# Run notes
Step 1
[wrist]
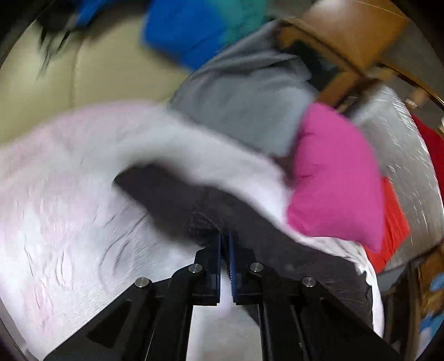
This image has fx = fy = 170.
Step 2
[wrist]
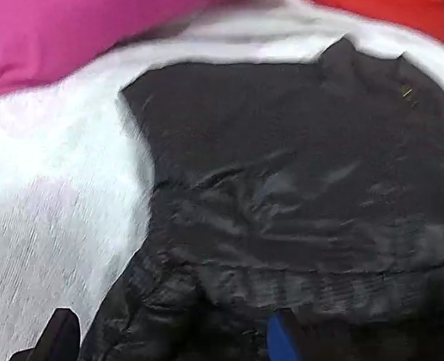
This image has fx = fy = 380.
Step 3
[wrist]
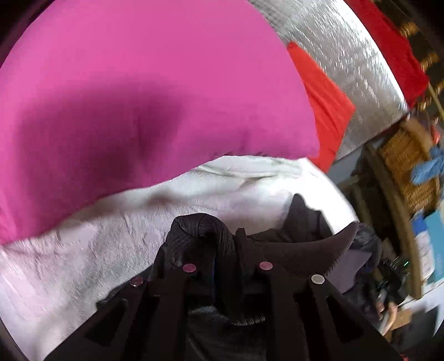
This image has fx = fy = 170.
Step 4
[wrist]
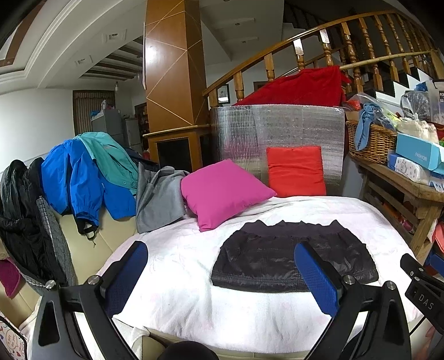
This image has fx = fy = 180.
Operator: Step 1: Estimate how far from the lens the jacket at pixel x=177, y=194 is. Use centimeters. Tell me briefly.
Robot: Roughly 19.5 centimeters.
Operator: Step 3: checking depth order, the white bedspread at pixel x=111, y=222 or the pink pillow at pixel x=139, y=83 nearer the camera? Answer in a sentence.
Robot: That would be the pink pillow.
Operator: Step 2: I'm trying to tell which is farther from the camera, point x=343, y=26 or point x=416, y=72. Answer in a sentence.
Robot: It's point x=343, y=26.
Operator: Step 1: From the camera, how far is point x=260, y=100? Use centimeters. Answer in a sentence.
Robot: I'd estimate 31.7 centimeters.
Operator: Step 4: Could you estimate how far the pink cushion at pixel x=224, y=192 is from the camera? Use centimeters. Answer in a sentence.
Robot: The camera is 79.7 centimeters from the pink cushion at pixel x=224, y=192.
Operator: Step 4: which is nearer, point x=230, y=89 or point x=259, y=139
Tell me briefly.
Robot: Going with point x=259, y=139.
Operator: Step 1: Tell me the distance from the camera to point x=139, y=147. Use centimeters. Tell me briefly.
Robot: About 20.1 centimeters.
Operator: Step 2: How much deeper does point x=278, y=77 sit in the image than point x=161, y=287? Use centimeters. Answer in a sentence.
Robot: It's 12.1 centimeters farther away.
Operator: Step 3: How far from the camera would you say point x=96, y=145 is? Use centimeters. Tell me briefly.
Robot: Depth: 6.9 centimeters.
